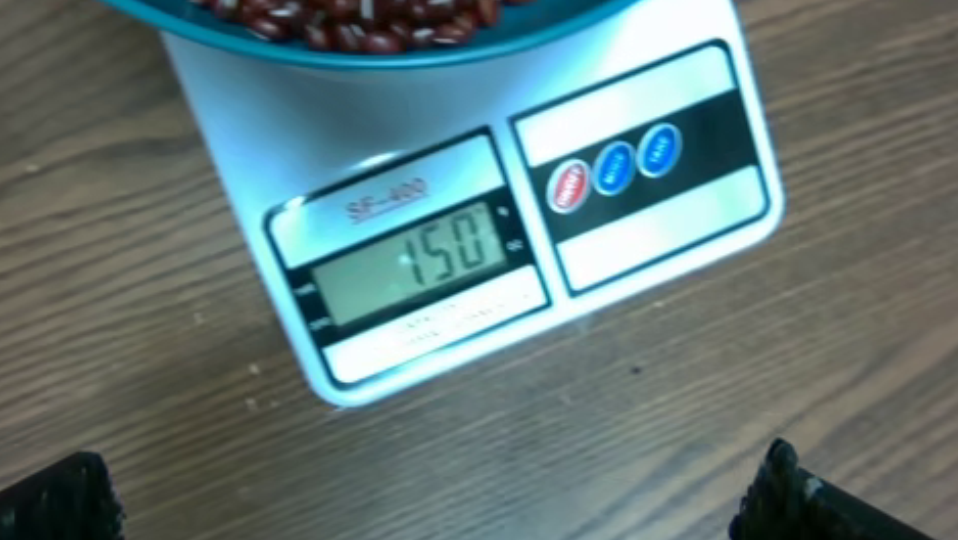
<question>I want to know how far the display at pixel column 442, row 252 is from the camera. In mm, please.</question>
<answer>190</answer>
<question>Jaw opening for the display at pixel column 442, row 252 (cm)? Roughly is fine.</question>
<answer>2</answer>
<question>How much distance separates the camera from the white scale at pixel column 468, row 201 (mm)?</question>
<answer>188</answer>
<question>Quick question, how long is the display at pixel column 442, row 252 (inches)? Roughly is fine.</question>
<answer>2</answer>
